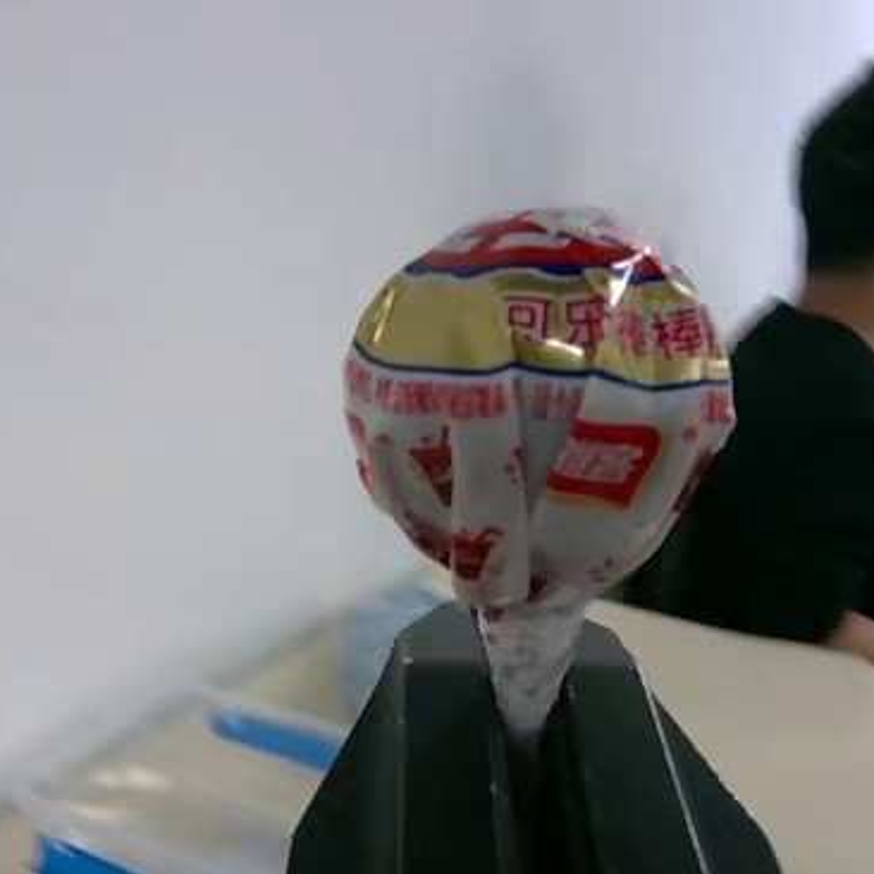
How far away does the lollipop sit from the point where this was shot?
Answer:
approx. 2.6 in
Tell me if the lollipop would slide into a 1.8 in opening without touching the sides. (Y/N)
Answer:
Y
